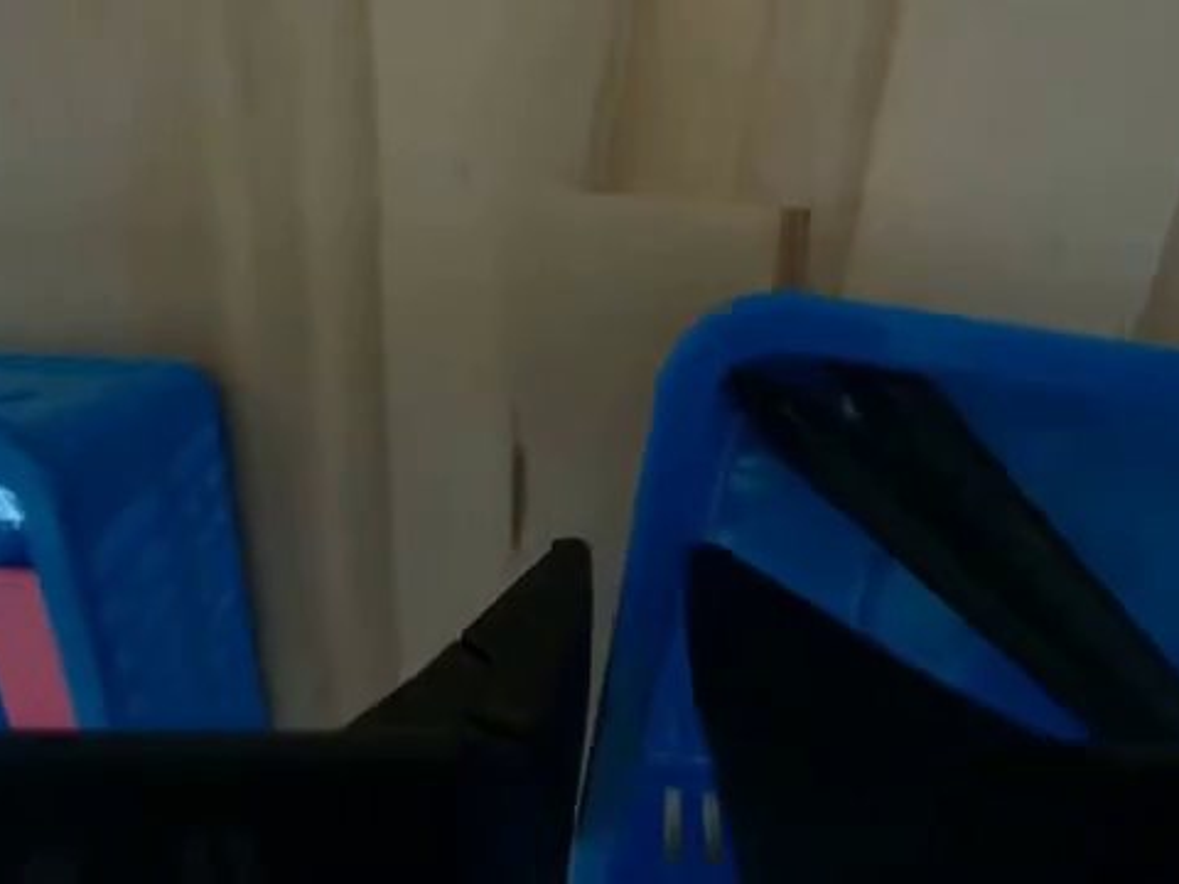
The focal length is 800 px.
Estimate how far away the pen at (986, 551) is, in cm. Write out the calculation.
True size ~ 2.0 cm
Endpoints: (942, 600), (1033, 502)
Apparent size = sqrt((1033 - 942)**2 + (600 - 502)**2) = 134 px
Distance from the camera = focal length * true size / apparent size = 800 * 2.0 / 134 = 11.9 cm
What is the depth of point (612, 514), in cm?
13.3
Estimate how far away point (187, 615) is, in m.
0.115
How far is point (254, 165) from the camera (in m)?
0.116
